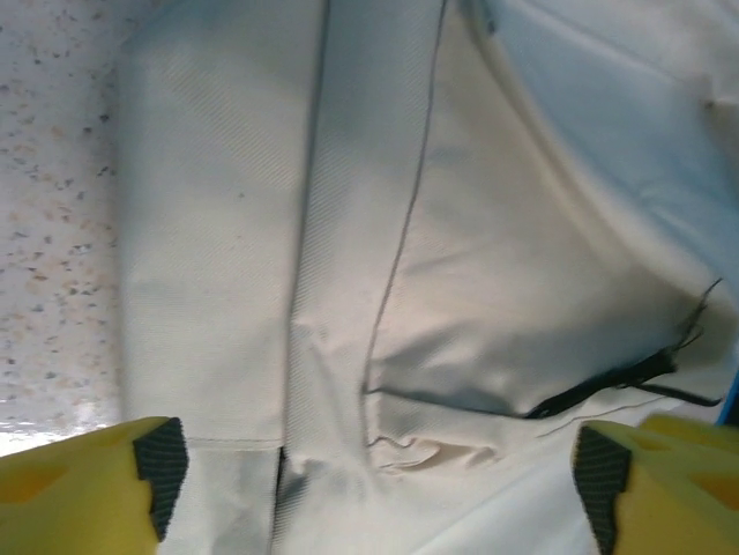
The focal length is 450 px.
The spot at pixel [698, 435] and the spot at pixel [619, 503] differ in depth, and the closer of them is the spot at pixel [619, 503].
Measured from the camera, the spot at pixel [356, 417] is 18.6 cm away.
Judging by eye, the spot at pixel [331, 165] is 13.5 cm from the camera.
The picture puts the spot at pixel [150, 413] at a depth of 15.6 cm.
